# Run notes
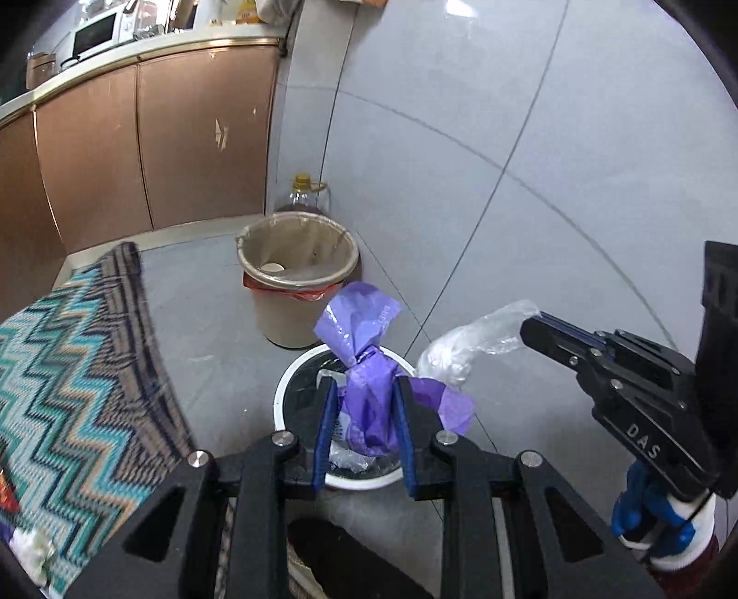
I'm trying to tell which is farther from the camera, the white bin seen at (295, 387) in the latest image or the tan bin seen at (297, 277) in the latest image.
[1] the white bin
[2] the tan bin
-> [2]
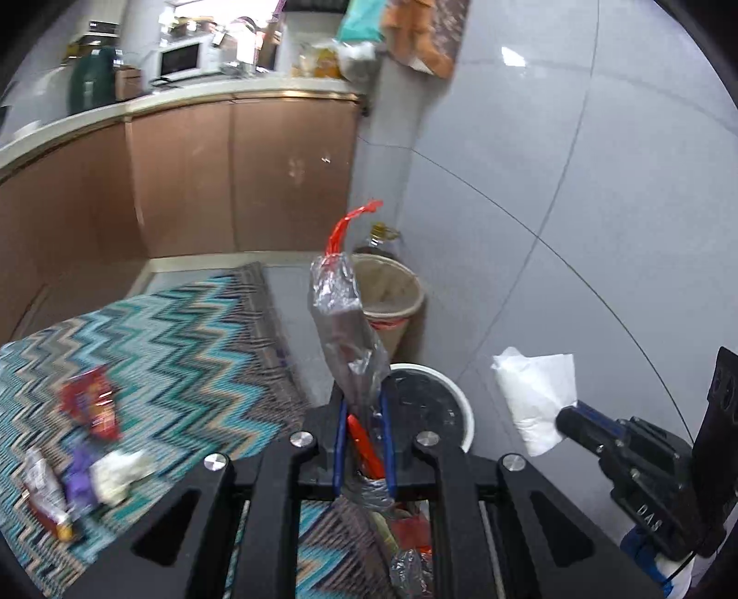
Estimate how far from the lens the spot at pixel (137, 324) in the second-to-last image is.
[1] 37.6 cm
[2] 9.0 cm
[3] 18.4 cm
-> [3]
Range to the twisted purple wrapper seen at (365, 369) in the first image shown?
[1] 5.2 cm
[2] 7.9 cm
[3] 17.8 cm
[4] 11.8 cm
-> [4]
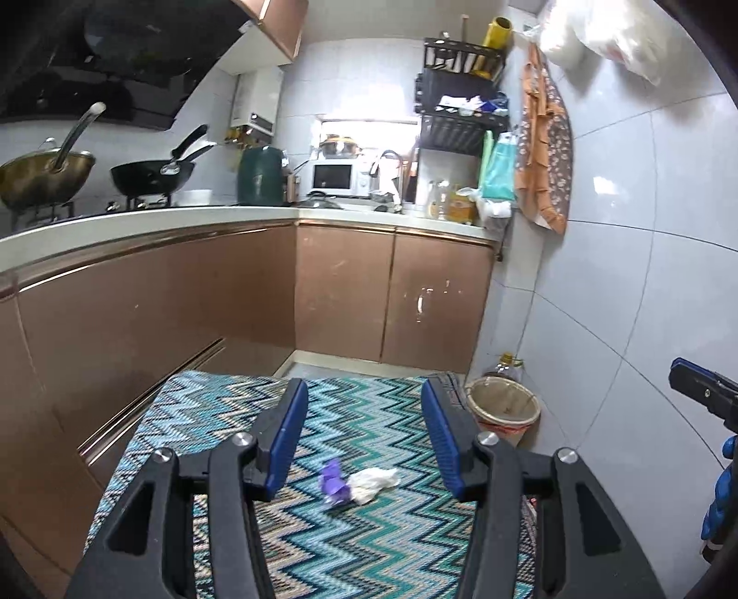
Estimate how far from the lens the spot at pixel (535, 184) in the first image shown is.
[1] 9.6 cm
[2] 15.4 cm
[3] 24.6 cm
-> [3]
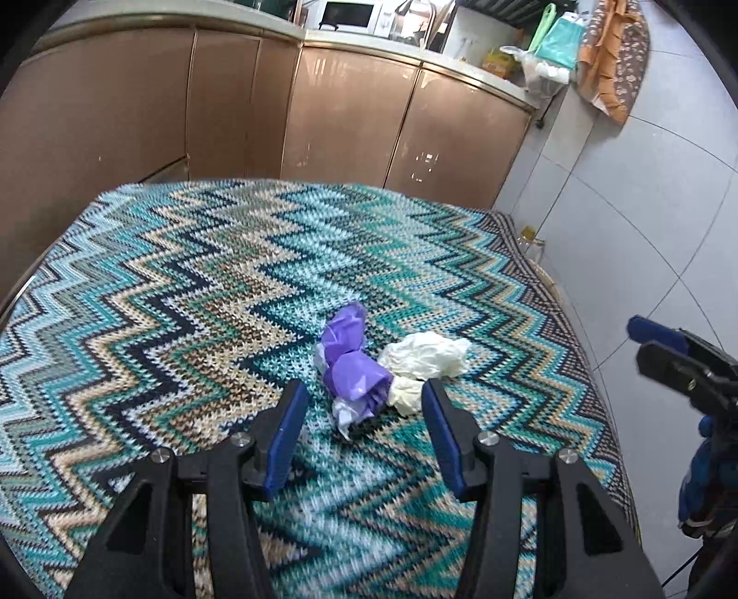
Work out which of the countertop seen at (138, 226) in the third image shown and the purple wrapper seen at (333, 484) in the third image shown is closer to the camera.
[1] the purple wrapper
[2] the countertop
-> [1]
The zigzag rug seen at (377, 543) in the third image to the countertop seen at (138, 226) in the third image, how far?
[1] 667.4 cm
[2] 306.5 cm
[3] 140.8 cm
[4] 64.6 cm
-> [4]
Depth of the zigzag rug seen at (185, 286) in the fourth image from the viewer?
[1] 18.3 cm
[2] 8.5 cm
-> [1]
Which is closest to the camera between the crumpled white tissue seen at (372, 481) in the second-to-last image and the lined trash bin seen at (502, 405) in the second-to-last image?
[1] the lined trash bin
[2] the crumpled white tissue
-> [2]
